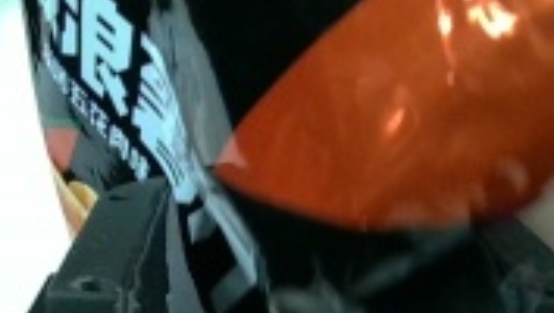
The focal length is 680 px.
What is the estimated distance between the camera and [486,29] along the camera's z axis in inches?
2.35

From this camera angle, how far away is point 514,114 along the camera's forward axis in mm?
61

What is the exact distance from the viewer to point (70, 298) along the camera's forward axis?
0.068 meters

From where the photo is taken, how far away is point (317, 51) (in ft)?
0.228

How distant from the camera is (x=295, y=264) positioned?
76 millimetres

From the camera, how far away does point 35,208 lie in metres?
0.257

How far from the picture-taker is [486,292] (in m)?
0.078

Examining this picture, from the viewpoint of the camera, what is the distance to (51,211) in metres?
0.255
